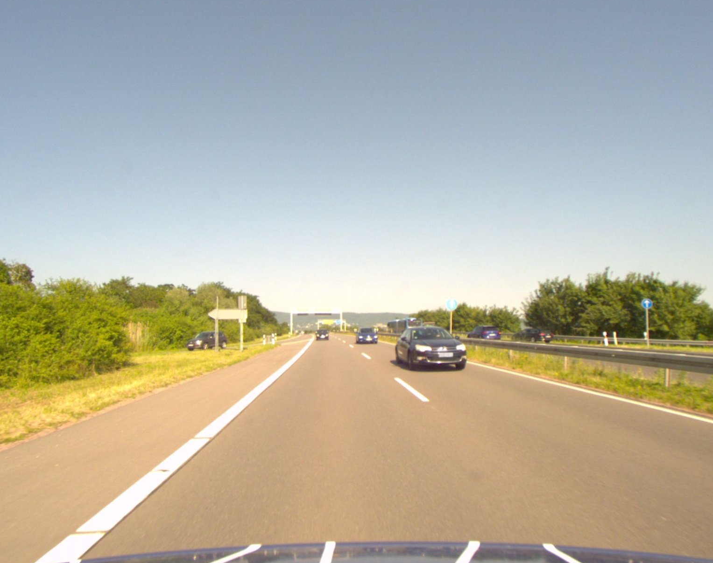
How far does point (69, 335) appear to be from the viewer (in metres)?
14.4

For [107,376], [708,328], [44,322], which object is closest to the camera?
[44,322]

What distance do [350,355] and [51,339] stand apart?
14059mm

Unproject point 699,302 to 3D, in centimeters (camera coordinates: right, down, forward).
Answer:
(3257, 223, 4283)

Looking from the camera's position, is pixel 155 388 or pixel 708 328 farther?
pixel 708 328

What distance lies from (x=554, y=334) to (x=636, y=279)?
975 cm

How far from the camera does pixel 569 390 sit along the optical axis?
33.0 feet

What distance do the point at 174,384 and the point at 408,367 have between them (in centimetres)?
840

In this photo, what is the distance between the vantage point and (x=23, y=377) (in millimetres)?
12372

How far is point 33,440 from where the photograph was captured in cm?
623

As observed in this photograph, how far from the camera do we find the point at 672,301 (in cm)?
3841

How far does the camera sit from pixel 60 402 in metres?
10.6

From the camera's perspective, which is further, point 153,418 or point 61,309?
point 61,309

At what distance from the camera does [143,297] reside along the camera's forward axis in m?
70.9

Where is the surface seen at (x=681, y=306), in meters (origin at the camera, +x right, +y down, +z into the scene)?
(27.94, 2.36, 38.61)

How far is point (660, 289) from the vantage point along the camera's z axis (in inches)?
1627

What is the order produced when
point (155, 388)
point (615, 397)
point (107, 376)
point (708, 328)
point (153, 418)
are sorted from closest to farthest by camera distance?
point (153, 418) → point (615, 397) → point (155, 388) → point (107, 376) → point (708, 328)

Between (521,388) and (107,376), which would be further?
(107,376)

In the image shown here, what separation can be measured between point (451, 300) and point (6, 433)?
77.7ft

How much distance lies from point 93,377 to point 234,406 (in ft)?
30.9

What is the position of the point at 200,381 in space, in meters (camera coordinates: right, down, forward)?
(-5.12, 3.27, 13.25)

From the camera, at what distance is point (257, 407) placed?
8685 mm

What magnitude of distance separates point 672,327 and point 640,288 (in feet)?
14.1
